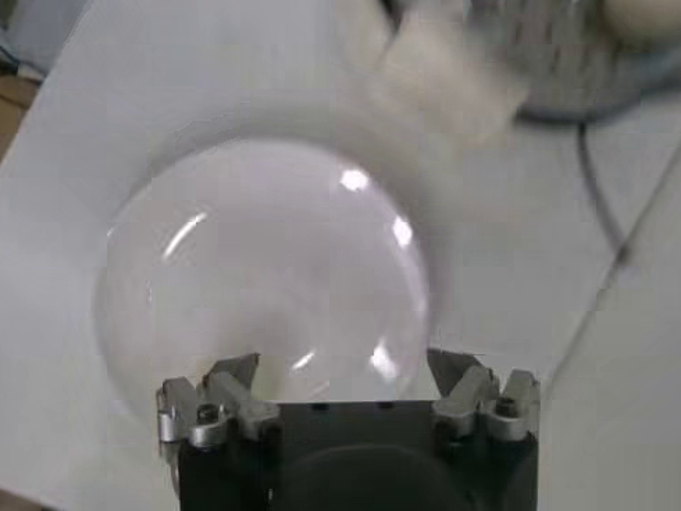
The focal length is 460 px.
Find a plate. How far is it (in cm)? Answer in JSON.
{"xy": [263, 261], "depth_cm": 44.7}
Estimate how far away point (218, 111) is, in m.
0.429
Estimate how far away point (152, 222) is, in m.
0.413
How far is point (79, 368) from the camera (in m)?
0.428
